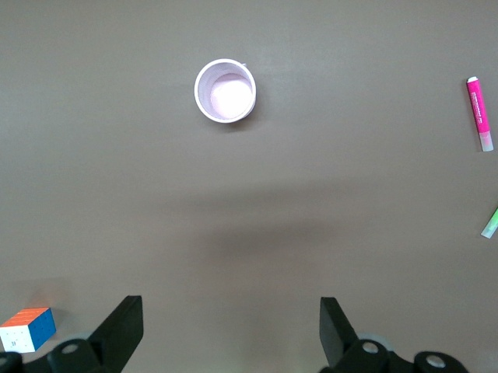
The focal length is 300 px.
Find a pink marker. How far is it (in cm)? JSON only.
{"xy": [472, 81], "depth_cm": 50.3}
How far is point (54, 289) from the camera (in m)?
0.620
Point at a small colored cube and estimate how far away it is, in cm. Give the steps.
Position in the image: (29, 328)
Edges: (26, 308), (29, 351)
Apparent size = sqrt((29 - 26)^2 + (351 - 308)^2) = 43 px
Actual size ≈ 8.4 cm
Distance = focal length * actual size / apparent size = 300 * 8.4 / 43 = 58.6 cm
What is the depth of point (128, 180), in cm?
56.6
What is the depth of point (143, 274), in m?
0.605
